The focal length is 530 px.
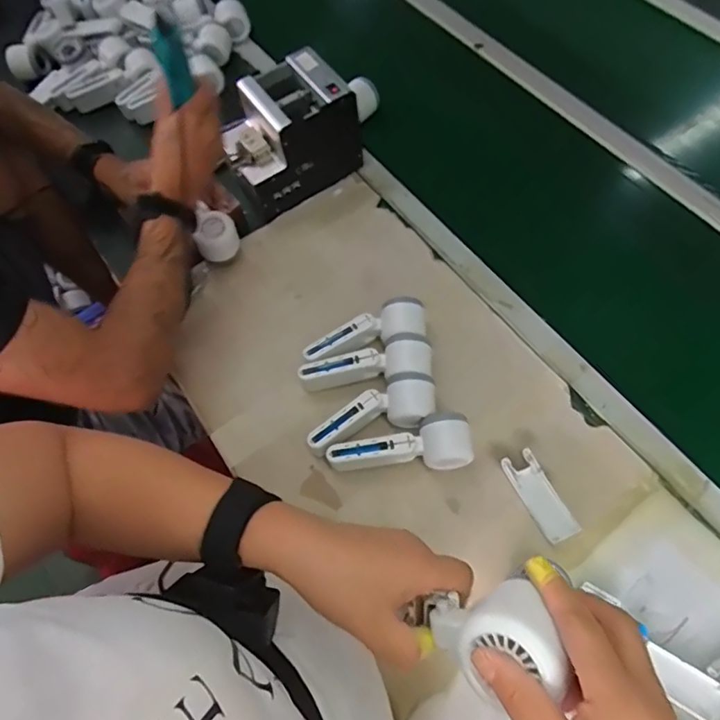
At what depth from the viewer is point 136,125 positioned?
871 millimetres

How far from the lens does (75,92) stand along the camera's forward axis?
0.88 meters

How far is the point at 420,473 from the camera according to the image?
2.098 ft

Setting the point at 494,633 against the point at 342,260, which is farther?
the point at 342,260

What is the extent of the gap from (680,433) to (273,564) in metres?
0.78

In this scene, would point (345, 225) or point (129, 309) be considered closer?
point (129, 309)

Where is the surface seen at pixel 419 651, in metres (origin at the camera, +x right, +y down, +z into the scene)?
(0.035, 0.174, 0.316)

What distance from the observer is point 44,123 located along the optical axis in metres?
0.72

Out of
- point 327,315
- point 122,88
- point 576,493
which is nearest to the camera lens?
point 576,493

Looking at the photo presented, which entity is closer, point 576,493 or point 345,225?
point 576,493

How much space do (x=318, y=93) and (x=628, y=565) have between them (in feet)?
2.27

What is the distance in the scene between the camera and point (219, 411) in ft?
2.42

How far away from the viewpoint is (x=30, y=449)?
0.33 meters

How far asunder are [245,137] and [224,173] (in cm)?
11.2

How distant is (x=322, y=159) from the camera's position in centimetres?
76.2

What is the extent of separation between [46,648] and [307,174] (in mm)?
678

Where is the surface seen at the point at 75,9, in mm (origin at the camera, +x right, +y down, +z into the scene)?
(-472, -581, 880)

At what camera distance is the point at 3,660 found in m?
0.20

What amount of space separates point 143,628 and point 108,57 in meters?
0.92

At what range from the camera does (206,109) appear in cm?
59.3

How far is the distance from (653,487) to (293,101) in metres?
0.67

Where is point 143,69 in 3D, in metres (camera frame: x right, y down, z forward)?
(-0.339, -0.456, 0.834)

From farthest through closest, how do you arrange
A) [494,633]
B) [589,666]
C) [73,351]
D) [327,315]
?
[327,315], [73,351], [494,633], [589,666]
